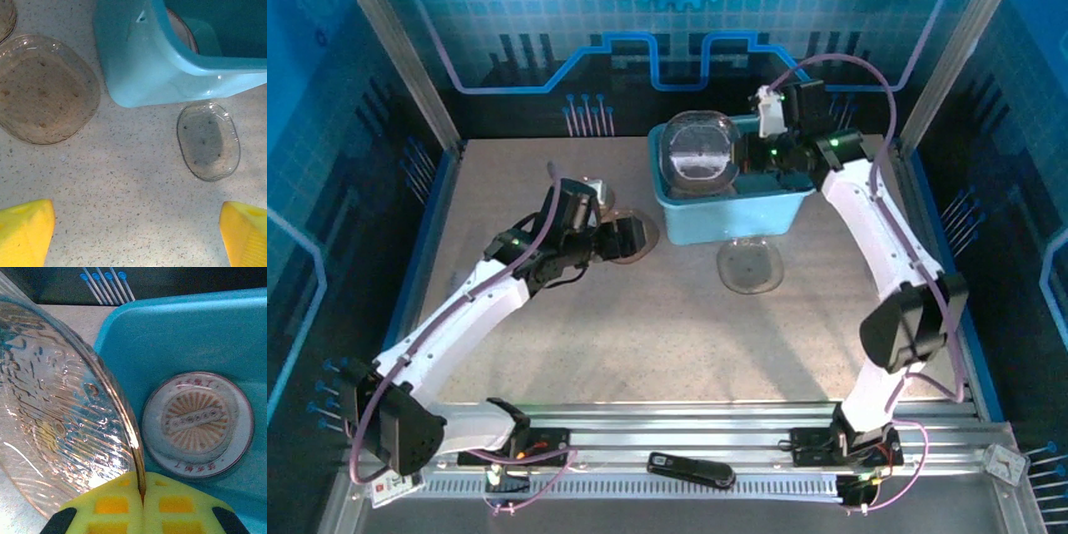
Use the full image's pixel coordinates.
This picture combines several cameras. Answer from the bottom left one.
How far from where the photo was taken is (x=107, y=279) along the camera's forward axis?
49.3cm

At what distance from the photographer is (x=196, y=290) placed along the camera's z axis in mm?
423

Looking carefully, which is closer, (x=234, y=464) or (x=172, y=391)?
(x=234, y=464)

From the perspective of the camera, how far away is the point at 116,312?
0.286 meters

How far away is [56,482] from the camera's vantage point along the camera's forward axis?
5.61 inches

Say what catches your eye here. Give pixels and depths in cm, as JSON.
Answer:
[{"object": "held plate", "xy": [44, 395], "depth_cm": 12.6}, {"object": "round white plate", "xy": [198, 425], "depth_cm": 34.8}]

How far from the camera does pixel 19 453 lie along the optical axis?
149mm

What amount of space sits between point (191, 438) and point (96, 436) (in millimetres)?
253

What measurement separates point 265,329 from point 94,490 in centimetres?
26.1

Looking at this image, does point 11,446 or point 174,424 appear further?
point 174,424

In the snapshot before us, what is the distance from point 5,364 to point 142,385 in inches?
10.29

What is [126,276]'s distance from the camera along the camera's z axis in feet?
1.517

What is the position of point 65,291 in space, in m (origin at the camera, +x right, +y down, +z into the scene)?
(-0.185, -0.299, 0.599)

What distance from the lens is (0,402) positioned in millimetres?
142

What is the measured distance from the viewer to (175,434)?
35.7 cm

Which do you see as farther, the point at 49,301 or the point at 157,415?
the point at 49,301

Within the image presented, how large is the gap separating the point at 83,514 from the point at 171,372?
35.0 cm

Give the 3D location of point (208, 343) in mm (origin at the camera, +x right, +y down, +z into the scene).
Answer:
(104, -78, 296)
